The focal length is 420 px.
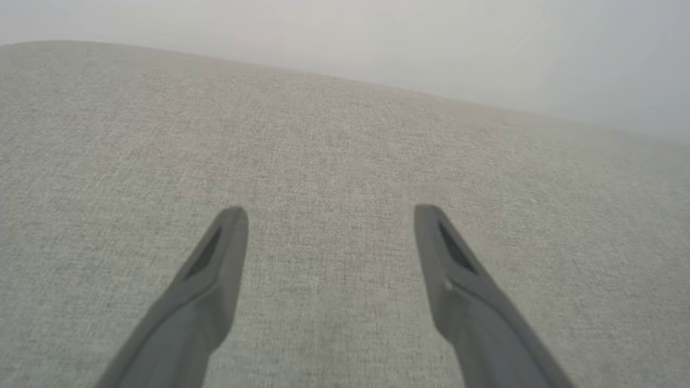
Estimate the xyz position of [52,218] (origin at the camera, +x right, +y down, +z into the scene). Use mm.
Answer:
(-149, 13, 209)

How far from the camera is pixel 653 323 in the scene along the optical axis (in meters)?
0.22

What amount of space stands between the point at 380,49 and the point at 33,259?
1.621 feet

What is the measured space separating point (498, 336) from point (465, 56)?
0.58m

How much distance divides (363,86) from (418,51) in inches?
9.10

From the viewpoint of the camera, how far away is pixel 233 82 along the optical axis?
1.167ft

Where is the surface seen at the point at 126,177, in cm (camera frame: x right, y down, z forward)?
(-12.6, -1.0, 23.9)

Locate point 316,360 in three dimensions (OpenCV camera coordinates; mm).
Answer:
(-12, 68, 179)

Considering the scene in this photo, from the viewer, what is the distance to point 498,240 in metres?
0.24

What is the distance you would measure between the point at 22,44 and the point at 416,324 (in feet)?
1.42

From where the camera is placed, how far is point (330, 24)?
0.56 meters

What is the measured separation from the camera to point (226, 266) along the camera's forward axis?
88mm

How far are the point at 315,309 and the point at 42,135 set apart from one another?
21.1 cm

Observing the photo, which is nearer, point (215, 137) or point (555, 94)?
point (215, 137)

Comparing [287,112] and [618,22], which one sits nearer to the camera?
[287,112]

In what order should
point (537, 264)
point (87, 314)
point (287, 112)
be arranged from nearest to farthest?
1. point (87, 314)
2. point (537, 264)
3. point (287, 112)

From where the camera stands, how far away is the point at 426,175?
0.28m

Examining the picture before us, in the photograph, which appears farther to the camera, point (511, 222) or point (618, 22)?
point (618, 22)

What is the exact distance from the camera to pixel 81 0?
0.53m

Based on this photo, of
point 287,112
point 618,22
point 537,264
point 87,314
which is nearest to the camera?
point 87,314

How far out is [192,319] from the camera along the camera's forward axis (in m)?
0.08

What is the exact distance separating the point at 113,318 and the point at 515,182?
0.25 m

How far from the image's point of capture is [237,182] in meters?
0.25
